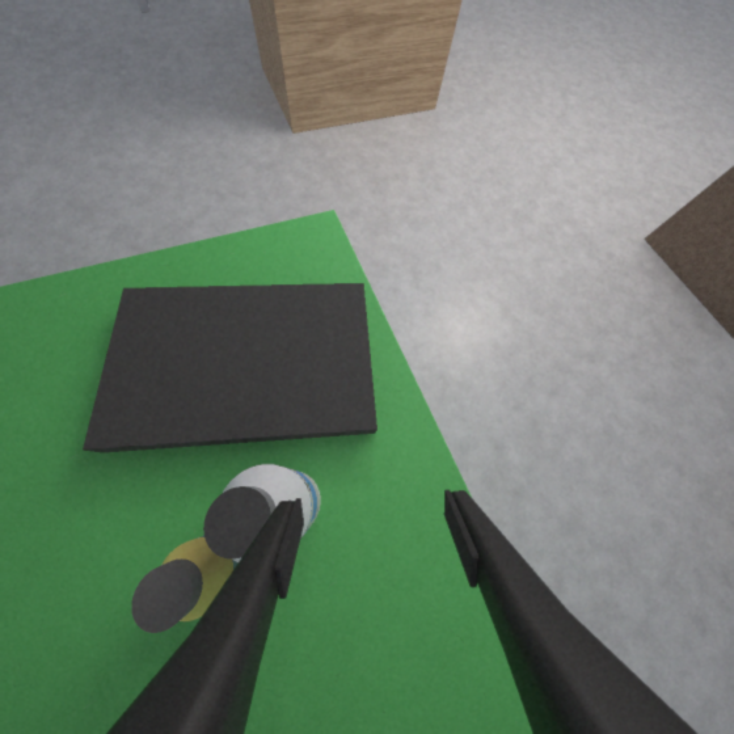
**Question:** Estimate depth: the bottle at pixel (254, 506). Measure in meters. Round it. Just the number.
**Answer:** 0.14

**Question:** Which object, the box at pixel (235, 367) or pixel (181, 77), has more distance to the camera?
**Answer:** pixel (181, 77)

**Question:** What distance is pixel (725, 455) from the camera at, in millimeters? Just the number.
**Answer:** 1065

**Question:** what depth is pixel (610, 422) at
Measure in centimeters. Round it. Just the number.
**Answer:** 108

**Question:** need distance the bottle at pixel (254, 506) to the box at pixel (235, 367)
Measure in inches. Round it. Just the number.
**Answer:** 7

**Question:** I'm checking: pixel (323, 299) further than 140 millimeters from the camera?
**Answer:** Yes

